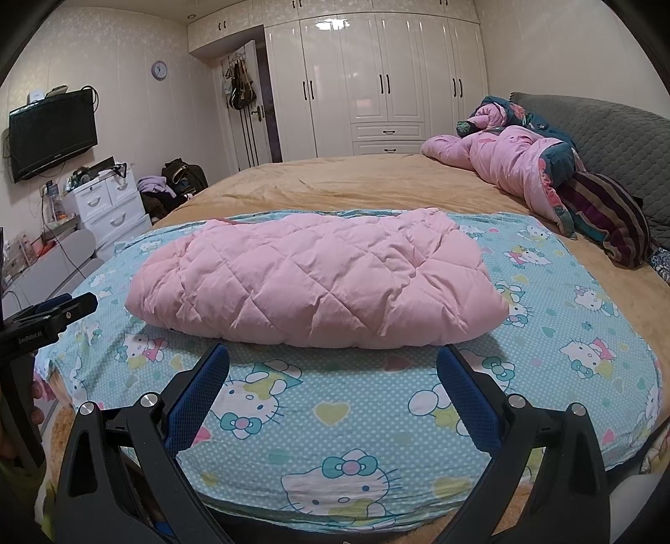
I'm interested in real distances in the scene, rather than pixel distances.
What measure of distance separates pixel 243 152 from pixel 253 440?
143.95 inches

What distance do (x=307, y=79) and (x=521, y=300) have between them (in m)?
2.861

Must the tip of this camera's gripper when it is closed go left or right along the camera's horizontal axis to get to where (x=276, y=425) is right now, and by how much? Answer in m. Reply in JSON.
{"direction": "left", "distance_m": 0.061}

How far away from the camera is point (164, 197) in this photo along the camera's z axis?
5.317 feet

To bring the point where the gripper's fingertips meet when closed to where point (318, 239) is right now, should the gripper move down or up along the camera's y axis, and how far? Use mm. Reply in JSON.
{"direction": "up", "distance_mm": 85}

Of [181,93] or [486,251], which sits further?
[181,93]

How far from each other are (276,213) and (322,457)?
69.1 cm

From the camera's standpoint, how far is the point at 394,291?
0.282m

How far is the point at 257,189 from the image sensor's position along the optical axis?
1.130 meters

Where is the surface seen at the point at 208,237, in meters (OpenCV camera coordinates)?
(-0.215, -0.065, 0.406)

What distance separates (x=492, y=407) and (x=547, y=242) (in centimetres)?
69.3

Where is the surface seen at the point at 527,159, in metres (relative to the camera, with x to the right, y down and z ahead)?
(0.678, -0.402, 0.635)

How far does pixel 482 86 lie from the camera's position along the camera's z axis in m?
1.920

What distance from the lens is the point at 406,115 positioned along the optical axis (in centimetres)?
230.4

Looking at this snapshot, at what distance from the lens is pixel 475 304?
0.260 m

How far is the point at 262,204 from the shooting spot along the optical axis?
0.896m

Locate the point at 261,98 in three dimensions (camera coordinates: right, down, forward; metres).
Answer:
(-0.834, -2.073, 2.431)

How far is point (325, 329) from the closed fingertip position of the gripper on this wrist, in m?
0.160

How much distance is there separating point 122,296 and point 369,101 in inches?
108.36

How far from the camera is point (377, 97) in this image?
7.296 ft

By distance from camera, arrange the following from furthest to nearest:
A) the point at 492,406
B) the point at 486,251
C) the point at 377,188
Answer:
1. the point at 377,188
2. the point at 486,251
3. the point at 492,406

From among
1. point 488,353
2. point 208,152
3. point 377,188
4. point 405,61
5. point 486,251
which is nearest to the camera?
point 488,353

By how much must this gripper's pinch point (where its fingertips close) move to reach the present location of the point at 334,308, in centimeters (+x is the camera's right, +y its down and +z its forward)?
(0.1, 0.0, 15.3)

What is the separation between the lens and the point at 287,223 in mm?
444

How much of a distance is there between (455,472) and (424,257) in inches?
10.40

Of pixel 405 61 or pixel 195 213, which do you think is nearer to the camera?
pixel 195 213

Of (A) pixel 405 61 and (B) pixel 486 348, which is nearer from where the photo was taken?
(B) pixel 486 348
